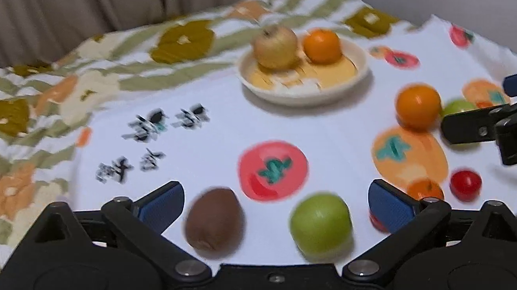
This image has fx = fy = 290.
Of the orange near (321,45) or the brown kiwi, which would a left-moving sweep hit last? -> The brown kiwi
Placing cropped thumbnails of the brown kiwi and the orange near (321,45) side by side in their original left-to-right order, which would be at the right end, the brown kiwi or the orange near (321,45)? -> The orange
